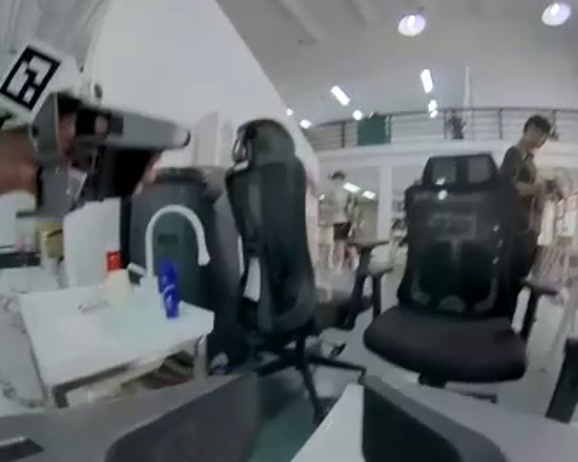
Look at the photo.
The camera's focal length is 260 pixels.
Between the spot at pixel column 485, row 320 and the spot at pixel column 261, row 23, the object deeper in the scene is the spot at pixel column 261, row 23.
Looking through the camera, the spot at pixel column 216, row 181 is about 125 centimeters away.
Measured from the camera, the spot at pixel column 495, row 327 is 76 centimeters away.
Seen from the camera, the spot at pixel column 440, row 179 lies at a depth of 109 centimeters.
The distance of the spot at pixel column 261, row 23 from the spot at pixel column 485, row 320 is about 703 centimeters.
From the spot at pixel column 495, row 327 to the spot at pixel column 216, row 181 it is 135 centimeters.
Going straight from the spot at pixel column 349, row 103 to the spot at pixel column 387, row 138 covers 144 centimeters.
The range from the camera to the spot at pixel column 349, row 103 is 636 centimeters.
